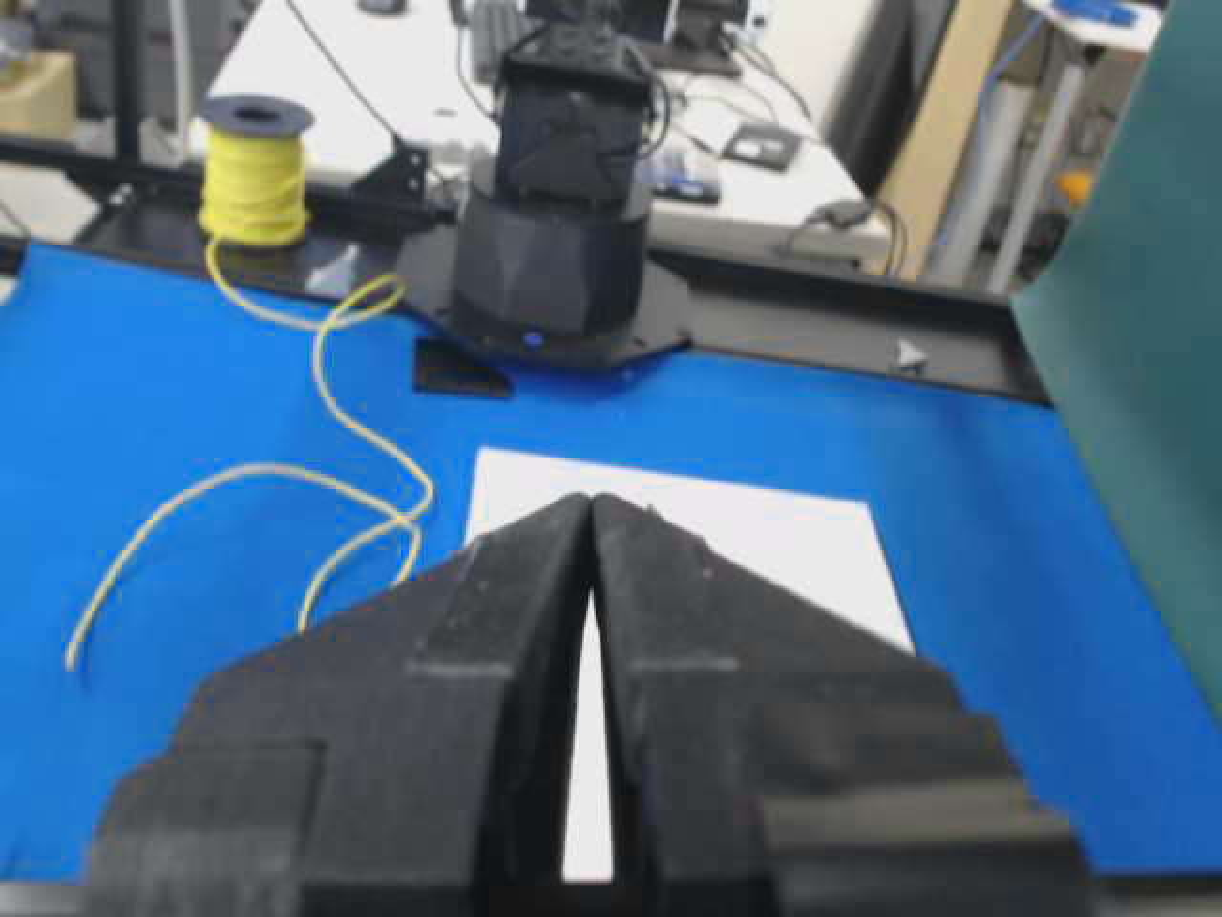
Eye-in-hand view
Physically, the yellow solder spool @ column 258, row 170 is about 0.100 m in length.
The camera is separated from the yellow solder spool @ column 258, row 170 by 0.773 m.
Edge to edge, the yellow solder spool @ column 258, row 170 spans 0.063 m.
